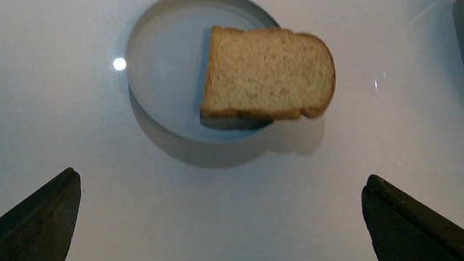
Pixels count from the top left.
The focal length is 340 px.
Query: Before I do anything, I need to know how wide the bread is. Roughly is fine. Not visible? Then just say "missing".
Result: about 14 centimetres
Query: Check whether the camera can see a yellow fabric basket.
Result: no
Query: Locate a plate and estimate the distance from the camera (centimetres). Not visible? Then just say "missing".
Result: (163, 58), 40 centimetres
